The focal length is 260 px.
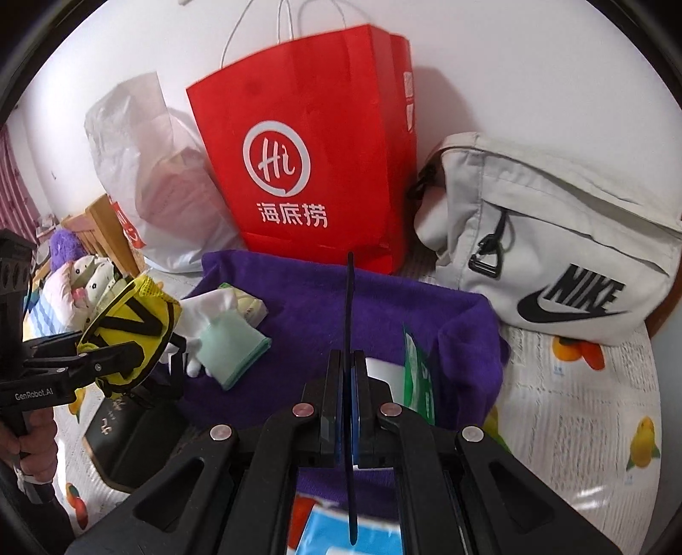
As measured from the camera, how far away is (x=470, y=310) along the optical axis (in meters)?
0.227

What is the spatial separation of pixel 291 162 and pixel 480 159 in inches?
6.86

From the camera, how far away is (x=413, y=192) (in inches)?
10.85

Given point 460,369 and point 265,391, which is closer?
point 460,369

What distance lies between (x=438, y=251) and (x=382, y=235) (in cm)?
7.3

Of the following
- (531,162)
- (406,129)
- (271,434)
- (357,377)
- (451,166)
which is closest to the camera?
(271,434)

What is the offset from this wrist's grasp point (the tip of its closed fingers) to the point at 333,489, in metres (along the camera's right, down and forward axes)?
(-0.012, 0.115, 0.030)

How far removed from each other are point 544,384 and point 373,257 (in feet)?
0.744

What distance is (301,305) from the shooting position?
0.983ft

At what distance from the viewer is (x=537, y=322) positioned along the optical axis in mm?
214

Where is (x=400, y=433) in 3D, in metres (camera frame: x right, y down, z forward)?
(0.014, 0.038, 0.062)

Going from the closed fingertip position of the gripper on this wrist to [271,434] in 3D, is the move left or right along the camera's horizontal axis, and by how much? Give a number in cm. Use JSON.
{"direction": "left", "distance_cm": 2.2}

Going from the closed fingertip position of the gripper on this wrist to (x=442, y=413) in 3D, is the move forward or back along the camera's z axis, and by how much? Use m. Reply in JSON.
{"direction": "forward", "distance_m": 0.060}

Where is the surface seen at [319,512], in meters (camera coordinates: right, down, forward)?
(-0.016, 0.129, 0.112)

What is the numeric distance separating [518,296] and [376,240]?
153mm

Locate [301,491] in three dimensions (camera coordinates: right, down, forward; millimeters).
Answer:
(-36, 160, 162)

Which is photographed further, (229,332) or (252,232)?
(252,232)

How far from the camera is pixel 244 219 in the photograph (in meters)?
0.324

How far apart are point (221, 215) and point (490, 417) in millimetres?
416

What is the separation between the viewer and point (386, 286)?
0.269m

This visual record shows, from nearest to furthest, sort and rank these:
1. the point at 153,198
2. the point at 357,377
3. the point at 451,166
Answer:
the point at 357,377, the point at 451,166, the point at 153,198

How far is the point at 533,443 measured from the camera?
0.158m

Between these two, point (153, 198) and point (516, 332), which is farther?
point (153, 198)

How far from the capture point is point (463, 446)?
56mm

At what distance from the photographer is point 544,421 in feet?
0.552

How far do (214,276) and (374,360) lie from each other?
24.3 centimetres

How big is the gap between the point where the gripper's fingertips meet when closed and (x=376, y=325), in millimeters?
141
